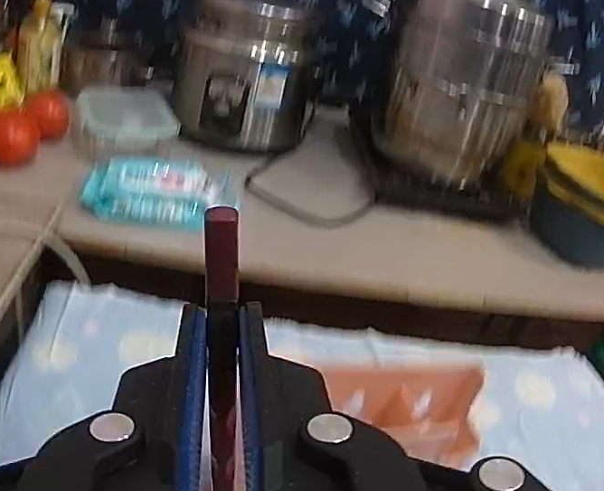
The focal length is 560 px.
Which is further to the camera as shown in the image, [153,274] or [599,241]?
[599,241]

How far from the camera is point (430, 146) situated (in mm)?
859

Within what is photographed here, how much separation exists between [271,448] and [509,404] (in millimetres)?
588

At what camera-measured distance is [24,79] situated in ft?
2.891

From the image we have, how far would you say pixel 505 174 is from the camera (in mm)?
1057

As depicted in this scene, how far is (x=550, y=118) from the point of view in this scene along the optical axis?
0.969 meters

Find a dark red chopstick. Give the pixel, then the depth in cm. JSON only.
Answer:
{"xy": [222, 401], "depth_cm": 12.1}

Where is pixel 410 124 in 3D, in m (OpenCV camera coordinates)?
(0.175, -0.189, 0.863)

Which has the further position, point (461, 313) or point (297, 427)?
point (461, 313)

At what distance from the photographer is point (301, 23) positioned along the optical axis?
2.812ft

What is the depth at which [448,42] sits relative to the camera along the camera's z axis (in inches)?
30.71

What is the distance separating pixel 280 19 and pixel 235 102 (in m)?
0.153

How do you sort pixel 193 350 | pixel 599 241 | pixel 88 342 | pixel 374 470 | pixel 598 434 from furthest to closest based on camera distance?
1. pixel 599 241
2. pixel 598 434
3. pixel 88 342
4. pixel 193 350
5. pixel 374 470

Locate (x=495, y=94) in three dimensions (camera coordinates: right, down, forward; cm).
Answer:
(30.5, -22.2, 80.1)

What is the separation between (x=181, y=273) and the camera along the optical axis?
68.2 centimetres

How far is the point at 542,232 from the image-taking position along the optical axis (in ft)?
2.980

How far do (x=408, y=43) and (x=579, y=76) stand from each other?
51.8 centimetres

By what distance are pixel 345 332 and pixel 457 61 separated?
429mm
